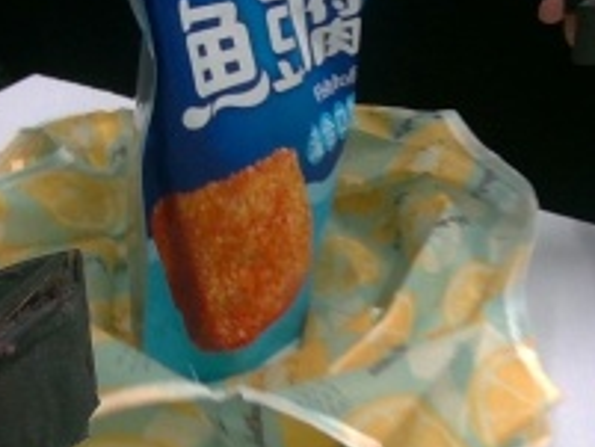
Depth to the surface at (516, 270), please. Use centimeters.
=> 25.2
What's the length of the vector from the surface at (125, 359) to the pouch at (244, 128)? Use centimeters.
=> 8.6
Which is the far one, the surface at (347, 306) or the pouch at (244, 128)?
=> surface at (347, 306)
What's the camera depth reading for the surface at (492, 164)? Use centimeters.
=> 30.4
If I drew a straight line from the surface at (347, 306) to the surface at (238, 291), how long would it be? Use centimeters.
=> 6.8
